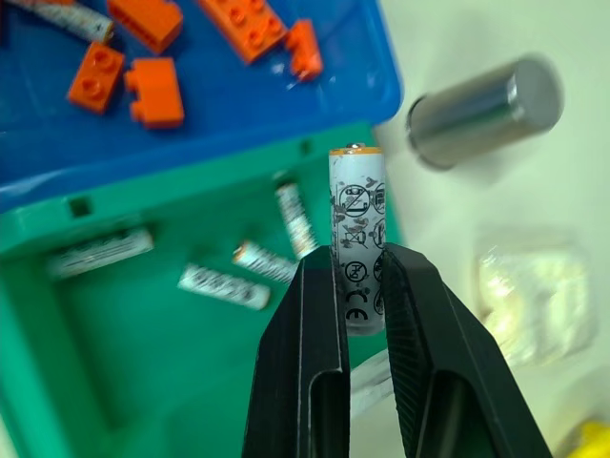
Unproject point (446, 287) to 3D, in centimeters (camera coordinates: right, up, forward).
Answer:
(2.9, -1.2, 7.4)

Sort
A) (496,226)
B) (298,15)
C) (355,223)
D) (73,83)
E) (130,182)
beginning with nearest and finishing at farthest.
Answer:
(355,223) < (130,182) < (73,83) < (298,15) < (496,226)

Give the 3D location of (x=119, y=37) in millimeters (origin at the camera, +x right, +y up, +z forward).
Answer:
(-93, 98, 192)

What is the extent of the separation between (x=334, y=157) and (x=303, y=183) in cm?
12.2

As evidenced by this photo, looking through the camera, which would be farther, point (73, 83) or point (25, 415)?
point (73, 83)

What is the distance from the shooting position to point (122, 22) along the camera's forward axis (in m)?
0.19

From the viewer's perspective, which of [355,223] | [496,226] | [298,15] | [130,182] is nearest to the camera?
[355,223]

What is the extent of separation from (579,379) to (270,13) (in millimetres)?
401

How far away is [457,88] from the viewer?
0.25 metres

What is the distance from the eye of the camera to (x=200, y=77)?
0.21 m

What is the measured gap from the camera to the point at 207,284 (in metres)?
0.20

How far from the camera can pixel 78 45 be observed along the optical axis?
185 millimetres

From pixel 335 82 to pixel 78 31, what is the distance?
14.0cm

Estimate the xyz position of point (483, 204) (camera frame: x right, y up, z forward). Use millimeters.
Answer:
(153, 20, 313)

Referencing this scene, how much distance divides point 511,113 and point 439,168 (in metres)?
0.08

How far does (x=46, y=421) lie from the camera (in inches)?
5.08

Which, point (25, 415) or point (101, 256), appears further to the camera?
point (101, 256)

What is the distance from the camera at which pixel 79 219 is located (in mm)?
121

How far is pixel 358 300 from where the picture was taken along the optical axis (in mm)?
96

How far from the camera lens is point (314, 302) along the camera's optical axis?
71 mm

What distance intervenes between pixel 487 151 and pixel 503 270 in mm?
94

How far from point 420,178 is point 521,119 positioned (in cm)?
8.1

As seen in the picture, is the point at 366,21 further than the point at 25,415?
Yes
